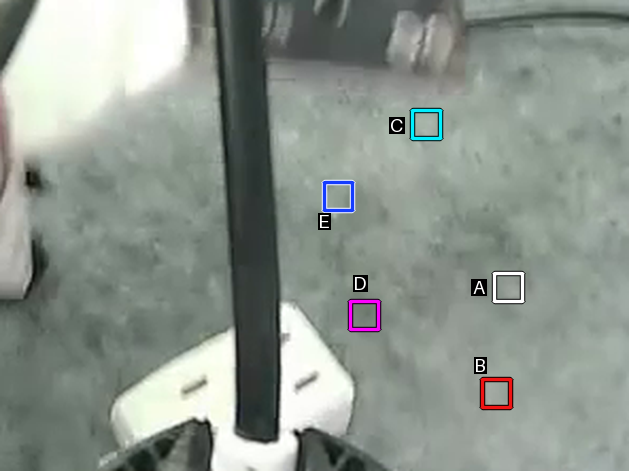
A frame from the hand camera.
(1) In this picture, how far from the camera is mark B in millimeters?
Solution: Mark B sits about 241 millimetres away.
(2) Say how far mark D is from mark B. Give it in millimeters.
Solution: Just about 39 millimetres.
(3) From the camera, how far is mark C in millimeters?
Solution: Looks like 268 millimetres.
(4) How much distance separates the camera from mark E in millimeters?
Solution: I'd estimate 256 millimetres.
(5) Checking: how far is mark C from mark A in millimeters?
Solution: It's about 51 millimetres.
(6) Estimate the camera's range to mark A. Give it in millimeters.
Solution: Looks like 253 millimetres.
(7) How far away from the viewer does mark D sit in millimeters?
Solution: The camera is 244 millimetres from mark D.
